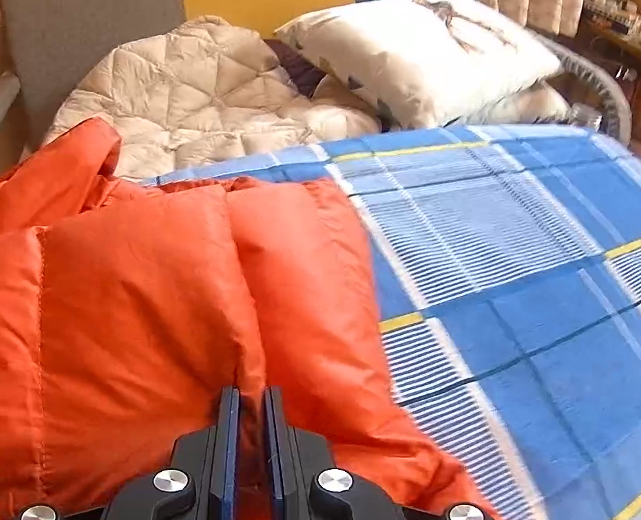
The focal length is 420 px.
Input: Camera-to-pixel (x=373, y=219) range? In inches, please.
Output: around 11.5 inches
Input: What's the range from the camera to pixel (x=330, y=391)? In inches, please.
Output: around 5.9 inches
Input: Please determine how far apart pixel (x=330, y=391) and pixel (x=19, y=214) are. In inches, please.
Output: around 8.4 inches
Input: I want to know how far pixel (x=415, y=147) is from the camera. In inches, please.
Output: around 14.5 inches
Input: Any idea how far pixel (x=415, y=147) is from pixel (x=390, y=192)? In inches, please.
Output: around 3.1 inches
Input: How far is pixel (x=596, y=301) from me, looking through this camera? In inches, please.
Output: around 9.8 inches
